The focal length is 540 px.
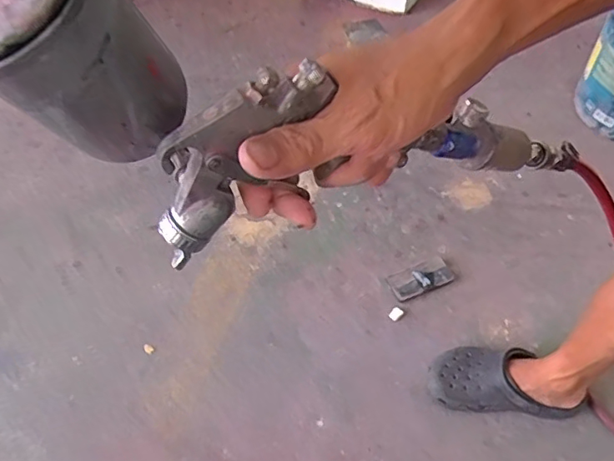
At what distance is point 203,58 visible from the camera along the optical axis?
4.958ft

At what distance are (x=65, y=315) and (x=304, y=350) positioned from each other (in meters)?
0.512

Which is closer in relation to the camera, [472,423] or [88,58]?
[88,58]

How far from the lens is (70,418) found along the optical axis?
3.277ft

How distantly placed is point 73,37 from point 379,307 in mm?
923

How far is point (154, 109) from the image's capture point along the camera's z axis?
0.273 meters

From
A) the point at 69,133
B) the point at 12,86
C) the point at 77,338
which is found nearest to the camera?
the point at 12,86

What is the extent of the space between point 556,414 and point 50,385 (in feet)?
3.044

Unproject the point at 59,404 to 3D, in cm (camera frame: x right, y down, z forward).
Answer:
(-46.7, 32.9, 101.5)

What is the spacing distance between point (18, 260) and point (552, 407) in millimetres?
1144

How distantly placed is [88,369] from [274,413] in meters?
0.382

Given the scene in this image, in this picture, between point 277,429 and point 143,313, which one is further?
point 143,313

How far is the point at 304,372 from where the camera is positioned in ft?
3.292

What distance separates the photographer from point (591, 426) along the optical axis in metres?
0.956

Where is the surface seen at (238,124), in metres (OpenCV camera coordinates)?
(-0.034, -0.053, 0.269)

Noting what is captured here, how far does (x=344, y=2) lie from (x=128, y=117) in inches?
59.96

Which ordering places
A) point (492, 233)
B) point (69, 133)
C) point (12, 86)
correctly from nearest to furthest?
1. point (12, 86)
2. point (69, 133)
3. point (492, 233)

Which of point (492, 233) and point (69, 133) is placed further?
point (492, 233)

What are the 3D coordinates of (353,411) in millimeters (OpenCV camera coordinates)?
(83, 323, 968)

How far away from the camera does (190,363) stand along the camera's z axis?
1035 millimetres

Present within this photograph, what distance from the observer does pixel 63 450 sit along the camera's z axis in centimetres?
96.4

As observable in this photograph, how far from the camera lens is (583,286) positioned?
1.074 meters

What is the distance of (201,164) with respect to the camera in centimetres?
28.1
